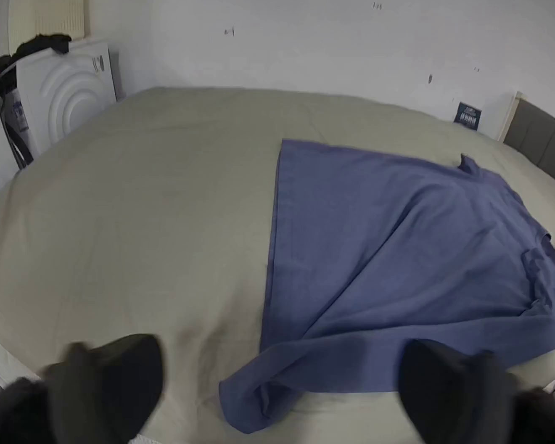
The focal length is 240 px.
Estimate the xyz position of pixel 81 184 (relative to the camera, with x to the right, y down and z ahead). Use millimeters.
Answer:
(-381, -77, 359)

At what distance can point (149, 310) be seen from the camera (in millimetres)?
205

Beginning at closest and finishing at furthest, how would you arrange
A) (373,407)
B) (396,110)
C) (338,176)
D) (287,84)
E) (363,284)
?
(373,407), (363,284), (338,176), (396,110), (287,84)

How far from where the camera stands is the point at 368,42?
2.725 ft

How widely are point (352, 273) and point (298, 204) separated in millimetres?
127

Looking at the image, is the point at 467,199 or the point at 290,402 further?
the point at 467,199

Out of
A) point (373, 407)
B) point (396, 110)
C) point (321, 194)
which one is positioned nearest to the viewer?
point (373, 407)

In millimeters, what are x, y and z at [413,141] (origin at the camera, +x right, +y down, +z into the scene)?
(379, -232, 577)

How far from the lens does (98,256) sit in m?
0.247

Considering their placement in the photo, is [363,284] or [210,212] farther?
[210,212]

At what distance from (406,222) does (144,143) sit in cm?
54.2

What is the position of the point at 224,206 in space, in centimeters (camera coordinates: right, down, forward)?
(-7.2, -2.2, 32.2)

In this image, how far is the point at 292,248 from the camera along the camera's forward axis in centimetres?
27.1

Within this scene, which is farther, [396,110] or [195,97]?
[396,110]

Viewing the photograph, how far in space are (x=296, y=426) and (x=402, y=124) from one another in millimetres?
844

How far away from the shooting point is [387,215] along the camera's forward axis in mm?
316

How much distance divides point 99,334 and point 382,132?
0.721 m

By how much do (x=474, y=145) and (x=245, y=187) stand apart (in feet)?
2.950

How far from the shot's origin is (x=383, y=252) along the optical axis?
0.866 feet

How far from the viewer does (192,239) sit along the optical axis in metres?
0.276

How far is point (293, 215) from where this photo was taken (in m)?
0.311

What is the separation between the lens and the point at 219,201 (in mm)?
329

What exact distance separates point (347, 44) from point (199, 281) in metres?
1.128
